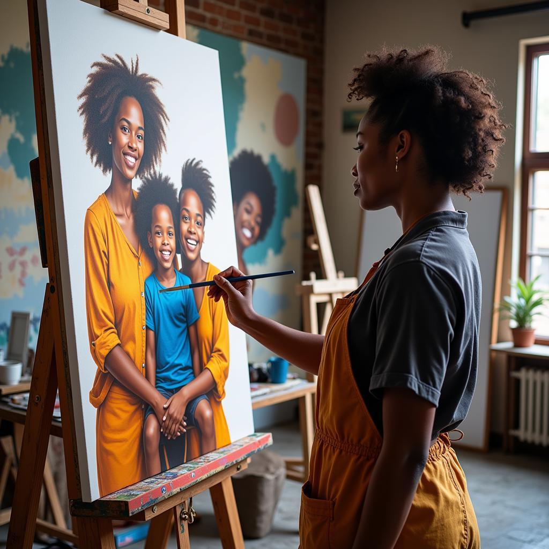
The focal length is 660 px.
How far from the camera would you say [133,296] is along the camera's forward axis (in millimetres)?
1617

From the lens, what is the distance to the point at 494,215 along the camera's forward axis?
4262 millimetres

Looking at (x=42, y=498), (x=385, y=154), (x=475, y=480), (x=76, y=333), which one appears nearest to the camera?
(x=385, y=154)

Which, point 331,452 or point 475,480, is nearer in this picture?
point 331,452

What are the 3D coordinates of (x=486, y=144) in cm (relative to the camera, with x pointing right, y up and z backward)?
(39, 24, -121)

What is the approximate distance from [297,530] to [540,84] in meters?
3.14

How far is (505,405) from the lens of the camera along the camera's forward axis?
4227 millimetres

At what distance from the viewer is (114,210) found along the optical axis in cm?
159

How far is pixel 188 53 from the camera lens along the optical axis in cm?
188

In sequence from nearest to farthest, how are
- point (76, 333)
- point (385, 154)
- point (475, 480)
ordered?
point (385, 154) < point (76, 333) < point (475, 480)

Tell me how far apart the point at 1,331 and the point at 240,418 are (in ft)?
5.44

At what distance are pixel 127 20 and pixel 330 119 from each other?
3624mm

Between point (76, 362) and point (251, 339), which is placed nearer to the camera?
point (76, 362)

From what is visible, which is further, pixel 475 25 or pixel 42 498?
pixel 475 25

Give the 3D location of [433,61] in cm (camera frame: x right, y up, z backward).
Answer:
(29, 39, -122)

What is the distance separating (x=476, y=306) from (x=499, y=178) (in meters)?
3.39

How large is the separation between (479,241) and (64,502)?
2.91m

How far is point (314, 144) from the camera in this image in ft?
16.8

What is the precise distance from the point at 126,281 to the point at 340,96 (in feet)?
12.7

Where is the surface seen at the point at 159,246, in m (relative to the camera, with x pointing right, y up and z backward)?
(-0.30, 0.07, -1.72)

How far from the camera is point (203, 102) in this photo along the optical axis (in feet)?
6.34

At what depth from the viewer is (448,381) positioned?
45.3 inches

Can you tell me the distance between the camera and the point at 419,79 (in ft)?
3.95
